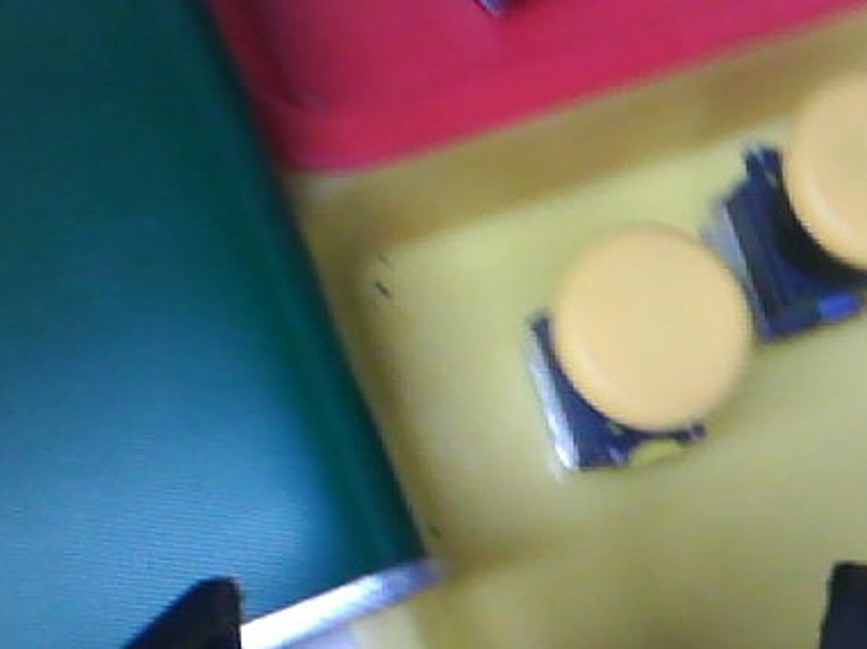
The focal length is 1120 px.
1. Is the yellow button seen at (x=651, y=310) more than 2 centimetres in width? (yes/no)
Yes
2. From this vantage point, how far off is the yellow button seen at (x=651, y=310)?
About 212 millimetres.
